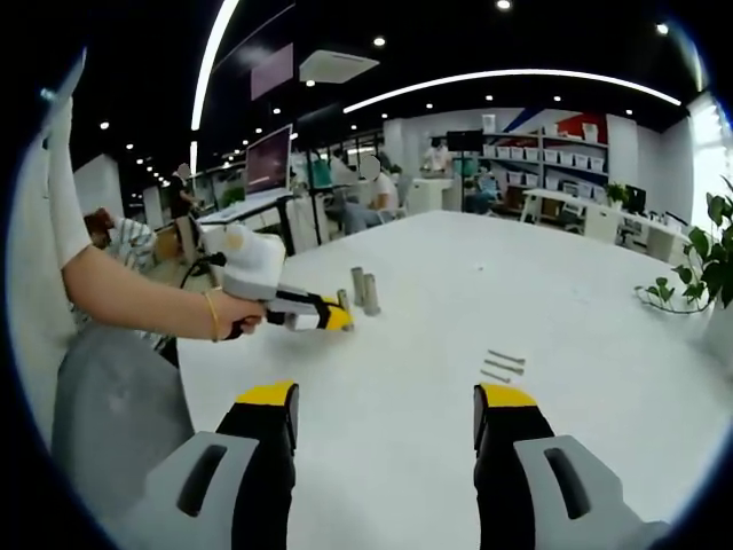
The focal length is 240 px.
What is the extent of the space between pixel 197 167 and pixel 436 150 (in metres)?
5.24

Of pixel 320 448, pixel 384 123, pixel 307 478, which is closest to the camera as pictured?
pixel 307 478

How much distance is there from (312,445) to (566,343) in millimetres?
353

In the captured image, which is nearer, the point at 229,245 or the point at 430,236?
the point at 229,245

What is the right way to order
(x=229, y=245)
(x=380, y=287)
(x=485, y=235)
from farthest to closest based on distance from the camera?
(x=485, y=235), (x=380, y=287), (x=229, y=245)

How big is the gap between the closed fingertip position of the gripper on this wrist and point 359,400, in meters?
0.14

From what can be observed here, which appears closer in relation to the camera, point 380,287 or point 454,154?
point 380,287

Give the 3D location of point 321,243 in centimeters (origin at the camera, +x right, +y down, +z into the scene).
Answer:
(-52.7, -33.4, 219.5)

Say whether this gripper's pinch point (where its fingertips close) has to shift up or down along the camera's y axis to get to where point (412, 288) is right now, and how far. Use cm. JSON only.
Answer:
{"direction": "up", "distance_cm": 4.5}

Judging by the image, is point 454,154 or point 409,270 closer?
point 409,270

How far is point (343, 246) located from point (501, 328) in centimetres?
52.7

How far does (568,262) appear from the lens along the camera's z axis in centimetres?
50.6

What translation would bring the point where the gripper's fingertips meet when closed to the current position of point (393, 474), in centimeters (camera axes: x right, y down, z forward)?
(0.9, 10.6, 3.3)

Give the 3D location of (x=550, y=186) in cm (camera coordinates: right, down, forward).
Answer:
(346.6, -187.9, 372.6)

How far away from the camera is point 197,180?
377.8 centimetres

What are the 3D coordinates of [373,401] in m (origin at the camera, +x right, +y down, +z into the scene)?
(-0.004, 0.131, 0.238)

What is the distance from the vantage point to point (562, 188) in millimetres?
3441

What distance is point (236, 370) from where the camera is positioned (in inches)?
11.04

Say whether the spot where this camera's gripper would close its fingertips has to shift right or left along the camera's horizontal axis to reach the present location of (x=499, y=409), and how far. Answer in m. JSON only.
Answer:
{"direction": "right", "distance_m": 0.061}

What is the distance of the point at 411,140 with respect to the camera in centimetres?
539.8

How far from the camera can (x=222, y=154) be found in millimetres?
4194

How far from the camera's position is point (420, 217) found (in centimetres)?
105.1

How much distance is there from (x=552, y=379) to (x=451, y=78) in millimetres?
4642

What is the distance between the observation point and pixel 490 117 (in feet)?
13.12

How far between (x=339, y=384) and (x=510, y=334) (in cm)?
24.4

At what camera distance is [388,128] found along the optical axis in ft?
18.03

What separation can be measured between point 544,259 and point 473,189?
13.113 ft
